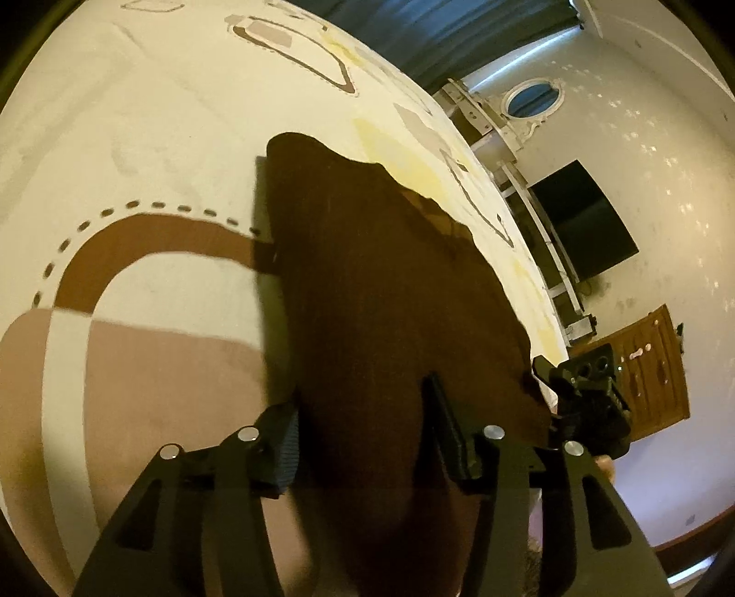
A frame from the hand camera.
Operator: Give me the range from the camera to the spot at column 548, row 253. Measure in metres. Reply in plain English.
Robot: That's 1.562 m.
Operator: Tell me the distance between the camera and the spot at column 364, row 445. Measure in metres. Reply in plain English.
Robot: Its depth is about 0.090 m.
Operator: Tell me the distance between the spot at column 149, row 271 and the spot at column 372, row 337. Measure in metres. Reply in plain English.
Robot: My estimate is 0.096 m.
Operator: please estimate depth for the spot at column 372, row 337
Measure in metres. Reply in plain English.
Robot: Around 0.109 m.
Operator: Less than 0.036 m from the camera: is that where the spot at column 149, row 271 is? Answer yes or no.
Robot: No
Operator: Hey, which is nearer the camera, the spot at column 405, row 414 or the spot at column 372, row 78? Reply in plain English.
Robot: The spot at column 405, row 414 is closest.
Operator: The spot at column 405, row 414 to the spot at column 307, row 321, how far? Measure in metres. Reply in plain English.
Robot: About 0.052 m, straight-line.
Operator: Along the viewing direction, how far away is the spot at column 307, row 321? Measure in metres. Reply in plain English.
Robot: 0.109 m or so.
